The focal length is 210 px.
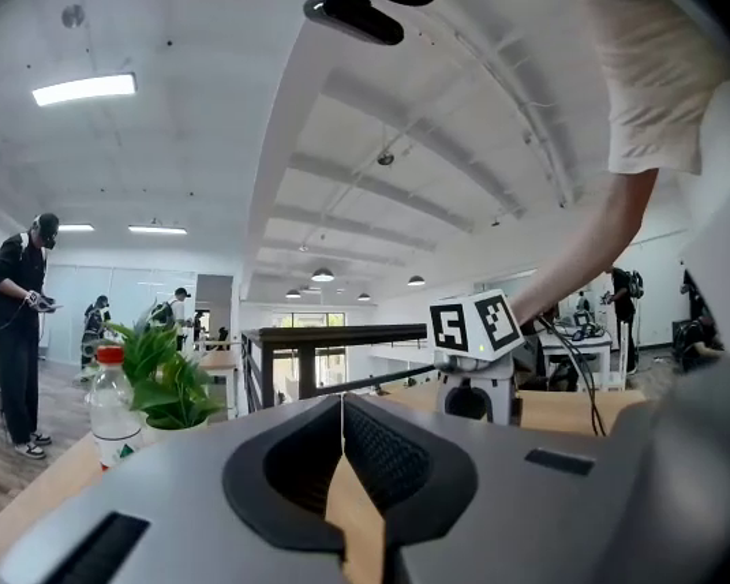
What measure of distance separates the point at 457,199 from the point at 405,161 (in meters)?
1.701

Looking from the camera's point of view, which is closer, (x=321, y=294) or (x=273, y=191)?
(x=273, y=191)

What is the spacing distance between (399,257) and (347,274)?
1899 mm

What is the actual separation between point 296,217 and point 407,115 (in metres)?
2.951

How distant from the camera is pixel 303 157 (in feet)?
9.289

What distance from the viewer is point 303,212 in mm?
4268

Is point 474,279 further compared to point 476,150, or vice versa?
point 474,279

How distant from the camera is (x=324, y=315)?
22.624ft

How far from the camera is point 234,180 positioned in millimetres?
2940

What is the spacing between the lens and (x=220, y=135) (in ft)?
6.654

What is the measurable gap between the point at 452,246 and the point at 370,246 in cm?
247.0

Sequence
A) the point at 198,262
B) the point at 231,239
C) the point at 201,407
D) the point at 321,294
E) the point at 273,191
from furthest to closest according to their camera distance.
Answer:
the point at 321,294, the point at 231,239, the point at 198,262, the point at 273,191, the point at 201,407

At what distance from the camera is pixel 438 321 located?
0.275 meters

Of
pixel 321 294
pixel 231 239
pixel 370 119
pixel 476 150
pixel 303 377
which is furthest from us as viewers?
pixel 321 294

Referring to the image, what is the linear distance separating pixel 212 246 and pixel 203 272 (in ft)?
2.208

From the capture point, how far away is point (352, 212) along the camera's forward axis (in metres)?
4.507

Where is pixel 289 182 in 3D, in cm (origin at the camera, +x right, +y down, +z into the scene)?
(-131.1, -199.5, 330.2)

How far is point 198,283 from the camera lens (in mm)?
3940

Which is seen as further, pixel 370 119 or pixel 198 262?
pixel 198 262

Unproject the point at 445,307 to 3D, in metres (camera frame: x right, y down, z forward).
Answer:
(0.105, 0.020, 0.263)

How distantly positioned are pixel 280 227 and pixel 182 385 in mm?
4969

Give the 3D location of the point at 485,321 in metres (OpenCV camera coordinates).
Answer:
(0.136, 0.032, 0.218)

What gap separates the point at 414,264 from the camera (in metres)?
6.972
